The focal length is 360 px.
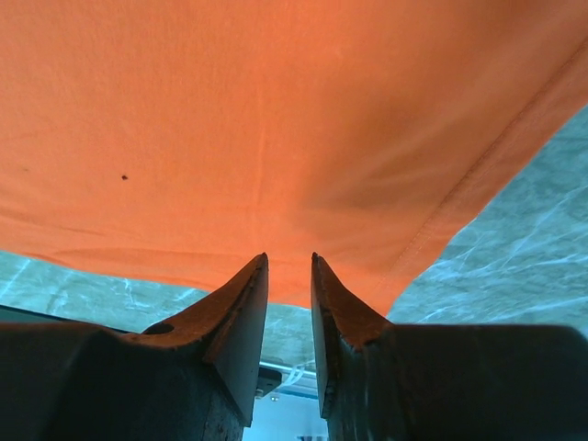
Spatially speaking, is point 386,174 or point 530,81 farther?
point 386,174

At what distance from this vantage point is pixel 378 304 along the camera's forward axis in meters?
0.244

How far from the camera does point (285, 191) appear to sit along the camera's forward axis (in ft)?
0.553

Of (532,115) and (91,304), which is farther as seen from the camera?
(91,304)

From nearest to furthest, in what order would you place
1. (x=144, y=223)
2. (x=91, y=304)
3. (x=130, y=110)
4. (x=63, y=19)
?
(x=63, y=19)
(x=130, y=110)
(x=144, y=223)
(x=91, y=304)

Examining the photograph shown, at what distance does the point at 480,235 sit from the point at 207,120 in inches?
5.69

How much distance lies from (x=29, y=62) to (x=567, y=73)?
0.185 meters

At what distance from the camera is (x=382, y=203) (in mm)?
171

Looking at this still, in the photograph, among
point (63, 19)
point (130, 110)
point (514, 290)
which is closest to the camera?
point (63, 19)

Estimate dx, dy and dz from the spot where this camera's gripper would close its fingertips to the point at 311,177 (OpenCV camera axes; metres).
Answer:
(0.010, -0.037, 0.012)

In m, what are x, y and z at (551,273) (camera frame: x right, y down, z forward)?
(0.146, 0.032, 0.208)

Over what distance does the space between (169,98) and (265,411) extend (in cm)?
43.7

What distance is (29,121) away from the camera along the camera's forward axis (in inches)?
5.72

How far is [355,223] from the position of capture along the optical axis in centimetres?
18.3

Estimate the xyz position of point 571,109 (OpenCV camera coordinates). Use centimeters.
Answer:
(9.8, -3.9, 12.9)

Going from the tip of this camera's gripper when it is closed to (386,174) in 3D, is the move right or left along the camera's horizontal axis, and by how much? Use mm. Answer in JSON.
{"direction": "right", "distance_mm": 42}

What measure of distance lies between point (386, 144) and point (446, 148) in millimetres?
24

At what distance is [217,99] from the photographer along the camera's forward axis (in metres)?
0.134

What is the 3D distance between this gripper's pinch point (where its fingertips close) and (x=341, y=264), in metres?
0.068

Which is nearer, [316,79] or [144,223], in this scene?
[316,79]

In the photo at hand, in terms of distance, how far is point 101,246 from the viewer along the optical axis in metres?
0.209

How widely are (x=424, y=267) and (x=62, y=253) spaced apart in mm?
216

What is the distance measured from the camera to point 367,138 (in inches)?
5.64

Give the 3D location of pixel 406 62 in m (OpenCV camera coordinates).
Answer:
(0.035, -0.052, 0.120)

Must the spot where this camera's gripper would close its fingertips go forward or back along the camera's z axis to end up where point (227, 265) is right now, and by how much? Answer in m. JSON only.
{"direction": "forward", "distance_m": 0.069}

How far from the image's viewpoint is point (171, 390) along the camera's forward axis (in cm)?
5.4

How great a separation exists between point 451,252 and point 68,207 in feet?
0.671
